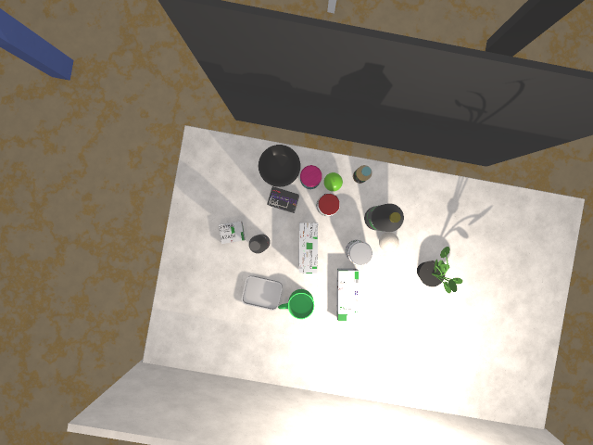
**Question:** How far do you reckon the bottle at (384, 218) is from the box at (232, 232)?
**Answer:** about 0.6 m

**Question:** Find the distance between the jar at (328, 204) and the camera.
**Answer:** about 1.4 m

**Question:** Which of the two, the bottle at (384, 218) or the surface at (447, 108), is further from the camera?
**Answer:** the surface at (447, 108)

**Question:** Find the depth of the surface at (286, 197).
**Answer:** about 1.3 m

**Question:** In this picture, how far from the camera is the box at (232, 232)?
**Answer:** about 1.5 m

